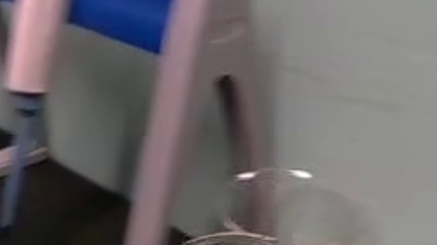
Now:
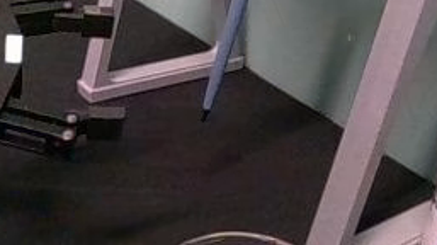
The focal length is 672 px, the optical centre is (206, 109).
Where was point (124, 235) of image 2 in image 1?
out of view
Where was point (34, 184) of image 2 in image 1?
out of view
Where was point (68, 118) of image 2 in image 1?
out of view
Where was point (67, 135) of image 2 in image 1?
out of view
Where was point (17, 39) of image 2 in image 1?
out of view
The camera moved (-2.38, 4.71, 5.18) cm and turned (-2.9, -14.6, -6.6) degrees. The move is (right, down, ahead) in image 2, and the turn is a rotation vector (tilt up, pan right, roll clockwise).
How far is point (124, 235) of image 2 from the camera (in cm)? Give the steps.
In image 1: out of view, so can't triangulate
Depth by eye ≈ 41.5 cm
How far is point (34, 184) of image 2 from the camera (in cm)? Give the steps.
In image 1: out of view, so can't triangulate
Depth by eye ≈ 45.8 cm
